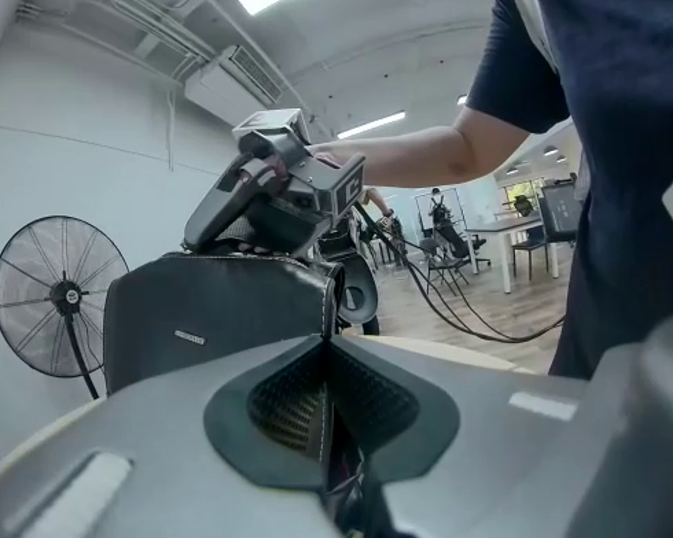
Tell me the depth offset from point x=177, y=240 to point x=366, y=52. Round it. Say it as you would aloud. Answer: twenty-seven centimetres
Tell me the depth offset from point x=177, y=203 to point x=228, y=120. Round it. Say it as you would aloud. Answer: forty centimetres
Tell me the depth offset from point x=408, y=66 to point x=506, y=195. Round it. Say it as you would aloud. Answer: one hundred thirty-six centimetres
